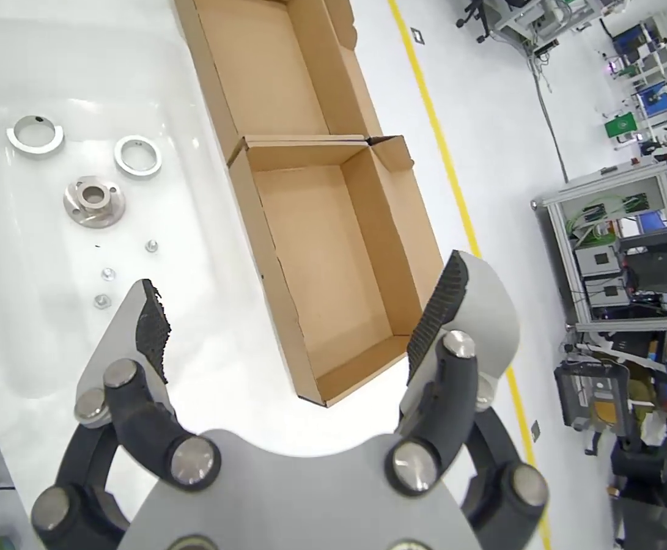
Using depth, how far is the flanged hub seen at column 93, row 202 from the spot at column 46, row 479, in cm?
26.8 centimetres.
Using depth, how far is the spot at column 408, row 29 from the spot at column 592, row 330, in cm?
293.5 centimetres.
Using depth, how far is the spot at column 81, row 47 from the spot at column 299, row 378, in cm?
47.2 centimetres.
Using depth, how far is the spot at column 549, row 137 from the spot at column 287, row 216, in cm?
396.1 centimetres.
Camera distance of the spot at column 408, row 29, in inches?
78.9 inches.
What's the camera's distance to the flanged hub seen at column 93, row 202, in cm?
27.5 centimetres.
